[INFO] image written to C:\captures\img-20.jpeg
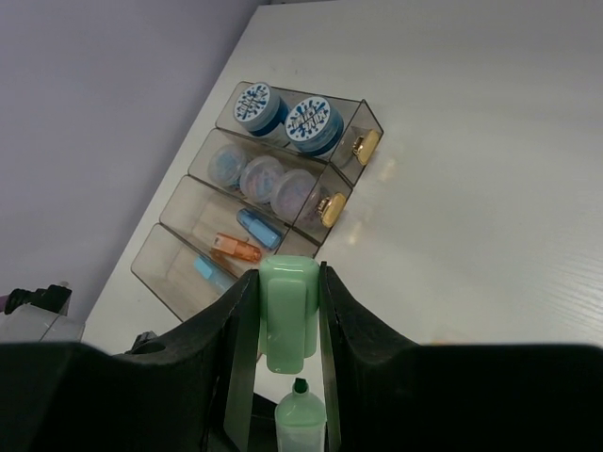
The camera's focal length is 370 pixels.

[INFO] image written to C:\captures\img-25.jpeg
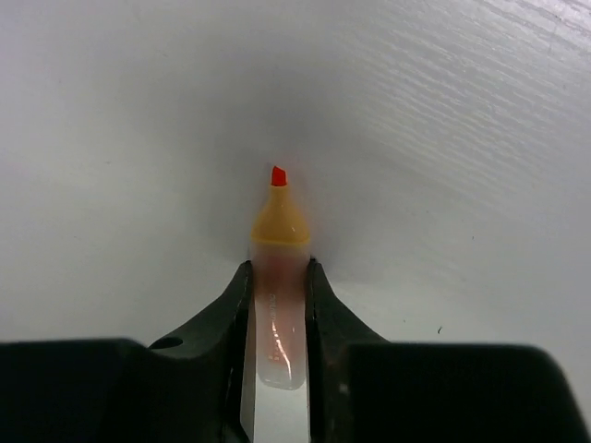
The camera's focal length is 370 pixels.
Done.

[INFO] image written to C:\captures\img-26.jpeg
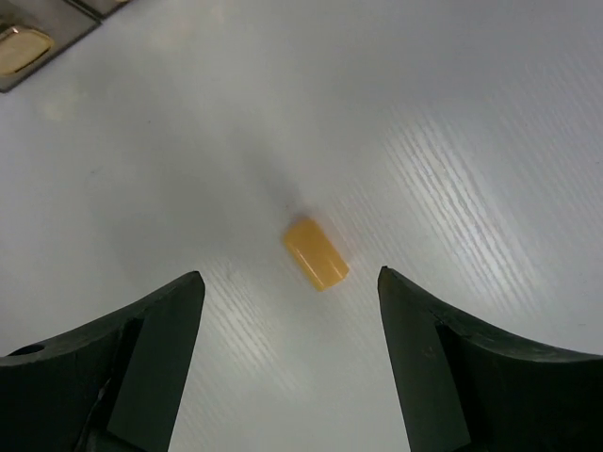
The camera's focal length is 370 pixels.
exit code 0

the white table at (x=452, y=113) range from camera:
213mm.
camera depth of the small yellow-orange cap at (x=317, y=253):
216mm.
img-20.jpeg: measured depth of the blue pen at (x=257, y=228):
479mm.
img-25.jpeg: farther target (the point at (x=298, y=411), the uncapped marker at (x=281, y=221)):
The point at (x=298, y=411).
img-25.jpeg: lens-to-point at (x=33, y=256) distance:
172mm.
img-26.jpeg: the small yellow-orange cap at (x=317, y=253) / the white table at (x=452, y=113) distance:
112mm.
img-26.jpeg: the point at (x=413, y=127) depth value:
216mm.
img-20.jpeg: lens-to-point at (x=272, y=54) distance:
624mm.
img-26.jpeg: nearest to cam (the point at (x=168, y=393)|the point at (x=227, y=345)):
The point at (x=168, y=393).
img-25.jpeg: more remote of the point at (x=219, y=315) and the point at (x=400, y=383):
The point at (x=219, y=315).
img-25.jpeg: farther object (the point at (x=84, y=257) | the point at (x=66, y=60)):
The point at (x=84, y=257).
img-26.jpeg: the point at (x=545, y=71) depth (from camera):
205mm.
